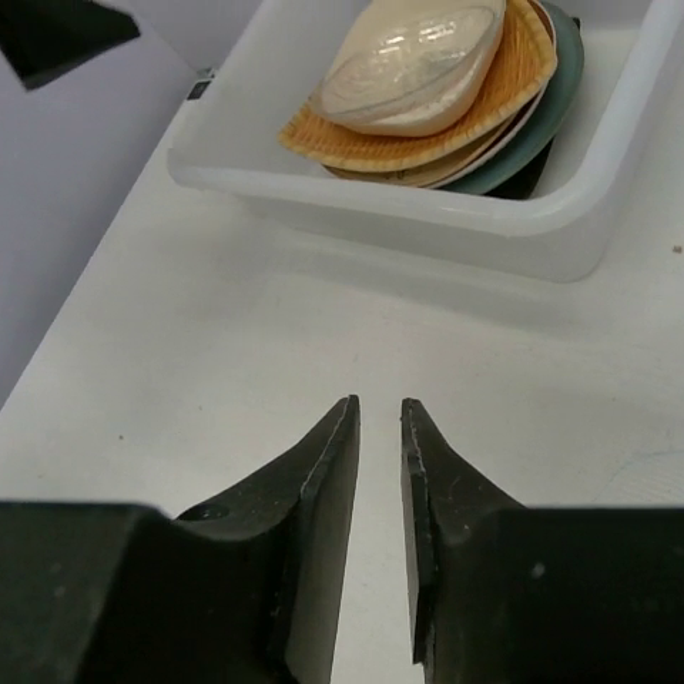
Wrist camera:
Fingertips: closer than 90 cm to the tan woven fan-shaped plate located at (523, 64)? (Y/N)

Y

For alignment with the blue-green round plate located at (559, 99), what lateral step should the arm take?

Around 12.1 cm right.

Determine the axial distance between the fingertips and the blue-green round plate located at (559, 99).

Roughly 32.7 cm ahead of the tips.

